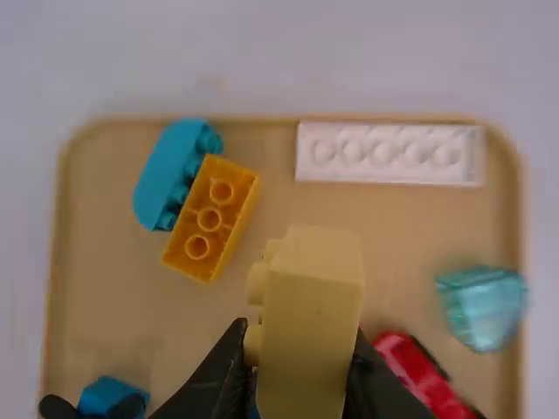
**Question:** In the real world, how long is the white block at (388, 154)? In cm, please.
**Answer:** 9 cm.

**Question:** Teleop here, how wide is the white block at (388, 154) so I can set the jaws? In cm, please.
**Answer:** 3 cm.

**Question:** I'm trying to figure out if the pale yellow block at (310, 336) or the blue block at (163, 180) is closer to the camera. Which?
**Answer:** The pale yellow block.

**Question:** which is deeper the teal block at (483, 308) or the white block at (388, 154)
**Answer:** The white block.

